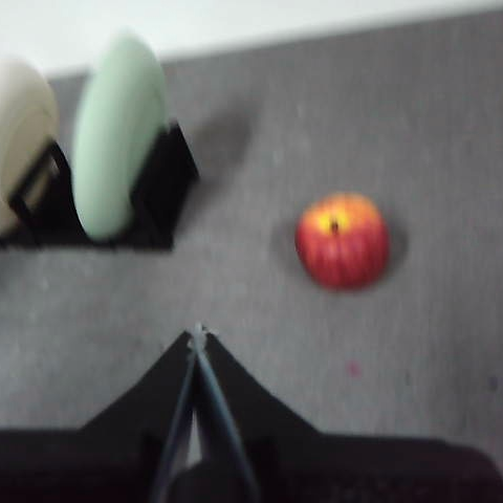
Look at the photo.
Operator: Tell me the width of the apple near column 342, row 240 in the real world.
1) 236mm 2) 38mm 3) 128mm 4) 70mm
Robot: 4
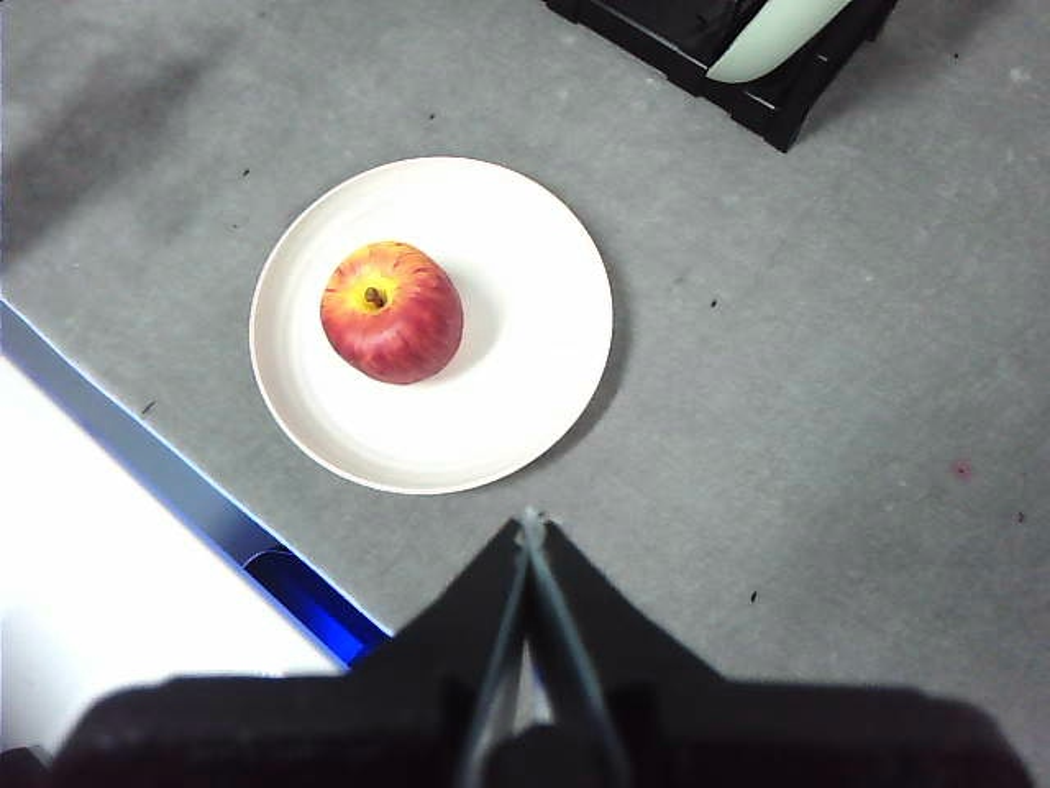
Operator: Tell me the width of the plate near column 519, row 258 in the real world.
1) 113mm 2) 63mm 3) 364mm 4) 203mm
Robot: 4
